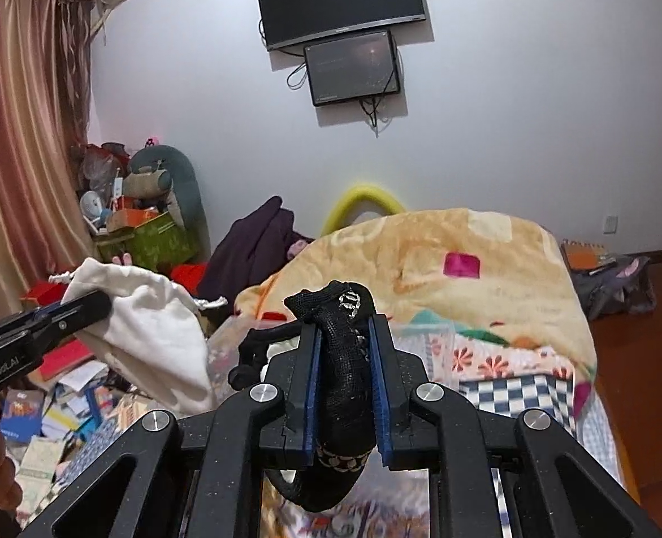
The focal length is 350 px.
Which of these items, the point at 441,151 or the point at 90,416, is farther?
the point at 441,151

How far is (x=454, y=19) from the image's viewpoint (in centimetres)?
114.6

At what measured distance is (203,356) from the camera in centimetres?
20.3

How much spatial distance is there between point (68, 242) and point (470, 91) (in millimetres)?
2113

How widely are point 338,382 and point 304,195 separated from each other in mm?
1648

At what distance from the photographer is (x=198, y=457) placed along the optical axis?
0.066 metres

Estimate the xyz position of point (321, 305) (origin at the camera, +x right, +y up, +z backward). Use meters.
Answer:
(-0.003, -0.012, -0.119)

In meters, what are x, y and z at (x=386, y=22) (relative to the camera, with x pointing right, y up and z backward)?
(0.226, 1.014, -1.171)

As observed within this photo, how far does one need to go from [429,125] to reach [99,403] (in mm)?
1569

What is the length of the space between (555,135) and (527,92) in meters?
0.234

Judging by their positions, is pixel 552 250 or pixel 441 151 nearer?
pixel 552 250

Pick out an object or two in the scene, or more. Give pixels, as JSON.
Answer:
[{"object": "black mesh strap", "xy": [344, 364]}]

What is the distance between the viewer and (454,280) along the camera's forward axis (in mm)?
684

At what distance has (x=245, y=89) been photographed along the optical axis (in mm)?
1512

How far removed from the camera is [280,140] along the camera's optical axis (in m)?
1.594

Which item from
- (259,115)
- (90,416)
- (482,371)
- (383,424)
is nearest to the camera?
(383,424)

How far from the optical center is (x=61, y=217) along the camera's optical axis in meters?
1.432

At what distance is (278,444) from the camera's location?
0.068 meters
